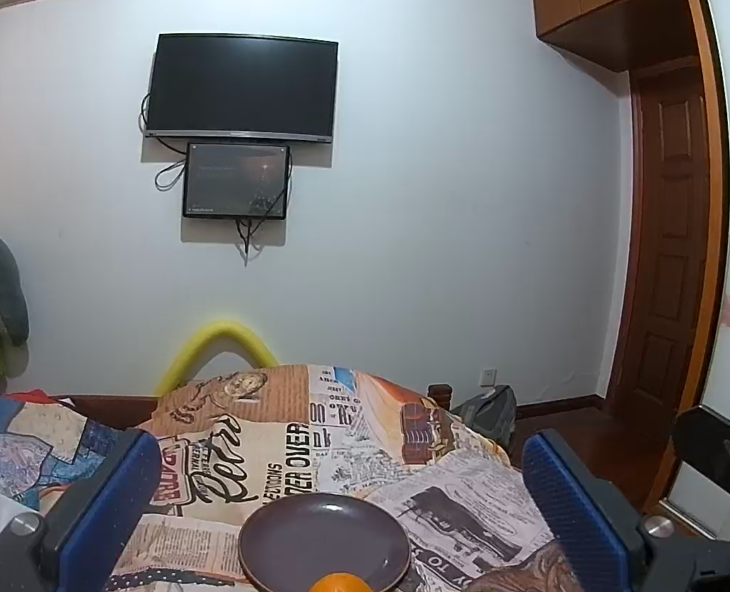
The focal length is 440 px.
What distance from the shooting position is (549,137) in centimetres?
198.0

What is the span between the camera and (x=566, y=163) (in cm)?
203.4

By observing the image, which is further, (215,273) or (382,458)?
(215,273)

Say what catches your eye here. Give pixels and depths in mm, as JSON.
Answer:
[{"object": "wooden door", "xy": [663, 255], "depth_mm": 1897}, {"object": "cloth", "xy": [264, 453], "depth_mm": 701}, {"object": "empty dark purple plate", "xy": [323, 542], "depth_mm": 453}]

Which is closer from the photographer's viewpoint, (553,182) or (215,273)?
(215,273)

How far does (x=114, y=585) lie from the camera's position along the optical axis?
316mm

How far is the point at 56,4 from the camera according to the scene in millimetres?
1218

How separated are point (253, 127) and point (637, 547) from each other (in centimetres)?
167.5

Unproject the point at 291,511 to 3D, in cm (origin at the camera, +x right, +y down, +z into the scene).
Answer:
(-9.1, 27.1, 49.3)

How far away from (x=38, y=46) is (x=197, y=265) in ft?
4.169

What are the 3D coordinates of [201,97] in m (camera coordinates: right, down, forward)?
(-0.604, -0.756, 1.438)

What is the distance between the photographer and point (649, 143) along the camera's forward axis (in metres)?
1.933

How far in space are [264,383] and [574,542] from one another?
864mm

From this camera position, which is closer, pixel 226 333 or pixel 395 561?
pixel 395 561

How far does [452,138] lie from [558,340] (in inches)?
47.61

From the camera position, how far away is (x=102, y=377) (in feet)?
5.096

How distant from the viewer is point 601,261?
2.210 m

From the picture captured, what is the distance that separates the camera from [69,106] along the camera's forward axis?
4.410 ft
